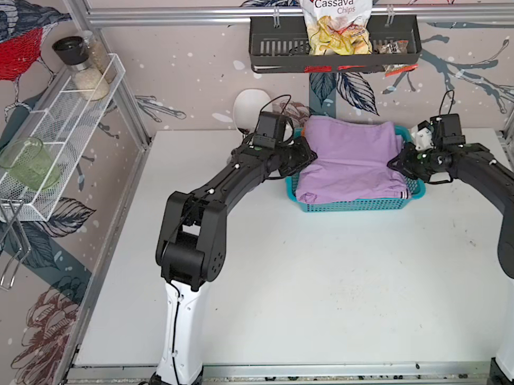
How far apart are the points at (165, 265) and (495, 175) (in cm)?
56.5
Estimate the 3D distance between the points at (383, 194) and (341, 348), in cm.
36.0
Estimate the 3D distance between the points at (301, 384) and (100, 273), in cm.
58.6
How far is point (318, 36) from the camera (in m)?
0.888
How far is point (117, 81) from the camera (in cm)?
92.3
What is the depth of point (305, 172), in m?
0.972
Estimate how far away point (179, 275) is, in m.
0.609
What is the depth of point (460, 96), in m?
1.202
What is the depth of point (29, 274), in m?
0.790
